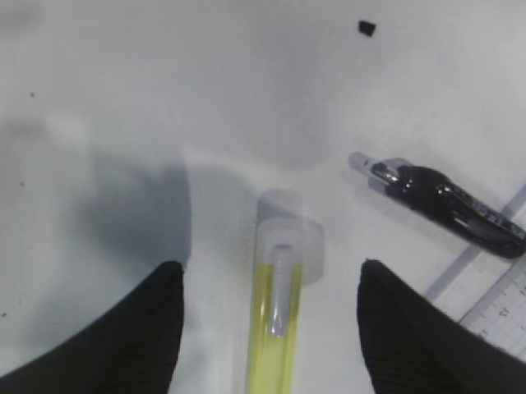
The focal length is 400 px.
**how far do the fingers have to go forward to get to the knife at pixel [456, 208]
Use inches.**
0.6 inches

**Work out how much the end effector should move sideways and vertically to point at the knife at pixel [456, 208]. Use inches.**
2.3 inches right, 0.8 inches up

